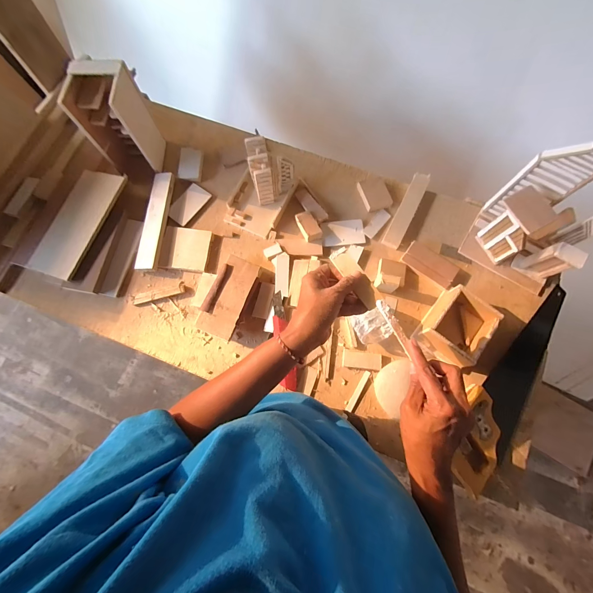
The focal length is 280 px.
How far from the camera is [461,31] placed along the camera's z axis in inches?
28.94

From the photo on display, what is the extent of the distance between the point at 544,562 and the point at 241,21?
2.226 meters

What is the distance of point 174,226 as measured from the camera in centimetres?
59.9

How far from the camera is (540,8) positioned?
2.121 ft

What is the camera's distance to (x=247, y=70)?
3.146ft

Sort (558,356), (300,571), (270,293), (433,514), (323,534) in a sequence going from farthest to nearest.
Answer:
(558,356) > (270,293) > (433,514) > (323,534) > (300,571)

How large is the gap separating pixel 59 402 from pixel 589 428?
234.5 cm

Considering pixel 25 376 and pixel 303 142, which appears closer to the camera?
pixel 303 142

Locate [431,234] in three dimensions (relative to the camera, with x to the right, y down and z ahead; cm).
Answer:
(27.9, -12.8, 58.4)

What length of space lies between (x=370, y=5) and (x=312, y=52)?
190 millimetres

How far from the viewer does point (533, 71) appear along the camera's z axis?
2.359ft

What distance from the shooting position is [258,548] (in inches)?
7.02

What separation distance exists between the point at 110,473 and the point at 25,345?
1595 millimetres

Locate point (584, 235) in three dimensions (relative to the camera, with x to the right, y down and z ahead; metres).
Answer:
(0.515, -0.108, 0.503)

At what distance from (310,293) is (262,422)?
0.148m

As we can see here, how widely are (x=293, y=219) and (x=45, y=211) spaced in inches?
20.00

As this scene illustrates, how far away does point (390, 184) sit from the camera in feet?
2.051

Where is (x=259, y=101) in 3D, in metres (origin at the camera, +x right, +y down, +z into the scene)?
(-0.132, -0.692, 0.999)

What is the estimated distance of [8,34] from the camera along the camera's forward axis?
54.9 centimetres

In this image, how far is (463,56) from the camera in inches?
30.16

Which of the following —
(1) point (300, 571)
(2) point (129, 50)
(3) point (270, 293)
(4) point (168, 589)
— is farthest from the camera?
(2) point (129, 50)

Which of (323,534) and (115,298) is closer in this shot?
(323,534)

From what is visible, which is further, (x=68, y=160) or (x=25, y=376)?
(x=25, y=376)
